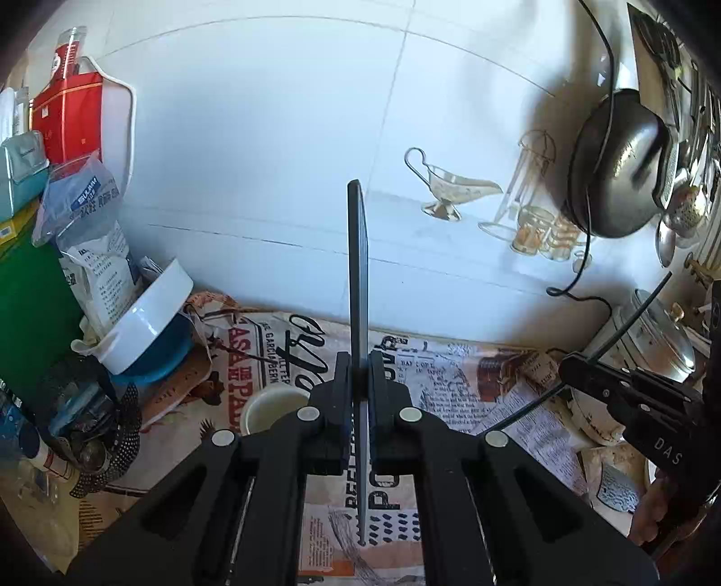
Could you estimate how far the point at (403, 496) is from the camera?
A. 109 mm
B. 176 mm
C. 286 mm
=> C.
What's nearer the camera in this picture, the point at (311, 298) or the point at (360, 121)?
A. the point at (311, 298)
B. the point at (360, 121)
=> B.
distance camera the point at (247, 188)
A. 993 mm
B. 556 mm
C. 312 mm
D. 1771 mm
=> C.
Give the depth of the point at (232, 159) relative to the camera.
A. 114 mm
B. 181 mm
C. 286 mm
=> C.
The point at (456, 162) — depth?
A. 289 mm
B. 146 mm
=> A.
